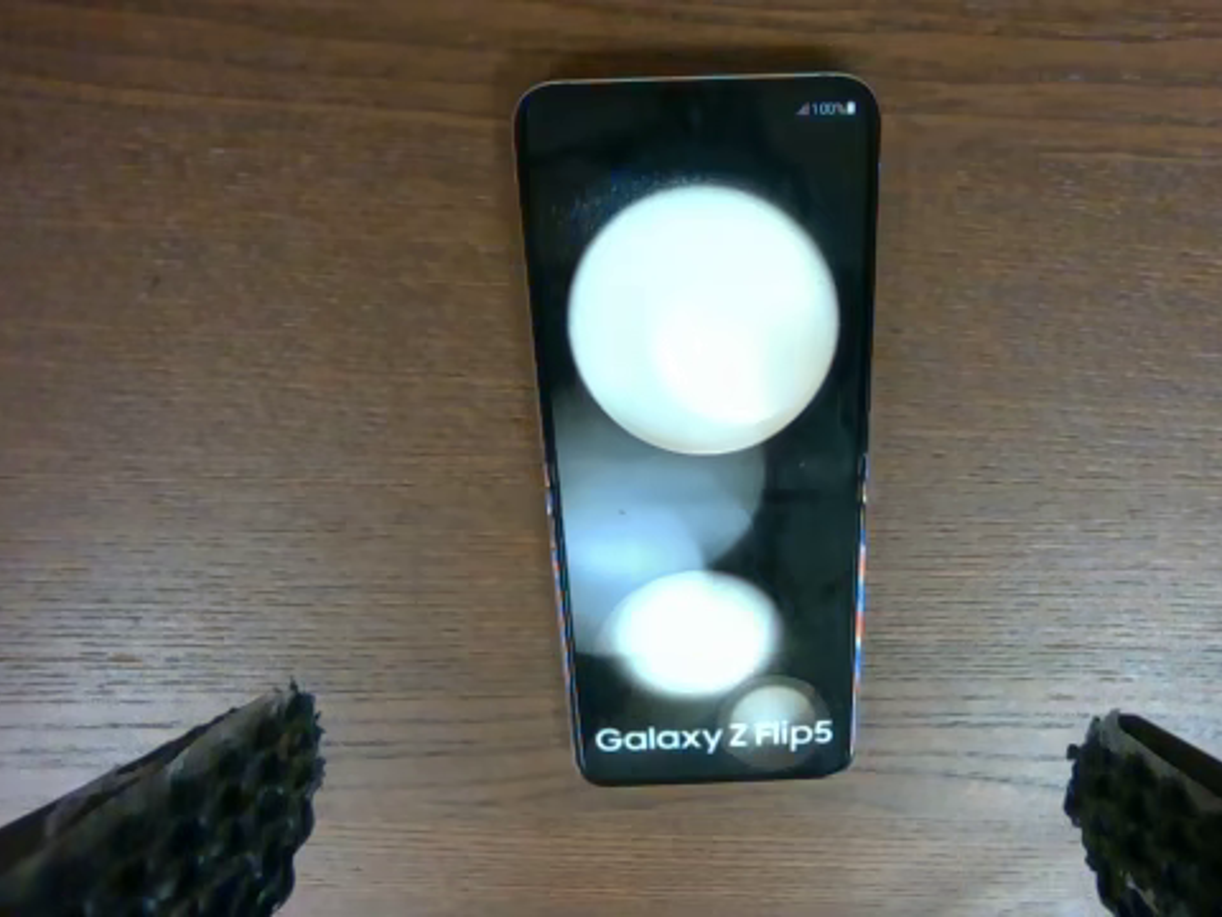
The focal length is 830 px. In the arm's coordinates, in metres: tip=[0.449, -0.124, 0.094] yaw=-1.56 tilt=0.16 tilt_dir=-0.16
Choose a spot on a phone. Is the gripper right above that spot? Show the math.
Phone: pixel (698, 179)
Going straight down, the gripper lands at: (698, 487)
Error right in the image ≈ -0.001 m
Error up in the image ≈ 0.066 m
Image right, in the arm's axes = (cos(yaw), sin(yaw)) = (cos(-1.56), sin(-1.56)) = (0.011, -1.000)
Image up, in the arm's axes = (-sin(yaw), cos(yaw)) = (1.000, 0.011)
Move = error right × image right + error up × image up = -0.001 × (0.011, -1.000) + 0.066 × (1.000, 0.011) = (0.066, 0.002) m
New position = tip + move = (0.449, -0.124) + (0.066, 0.002) = (0.515, -0.122) m
Distance to move = √(0.066² + 0.002²) = 0.066 m
Lined up (within 0.02 m)? 0.066 ≥ 0.02, so no
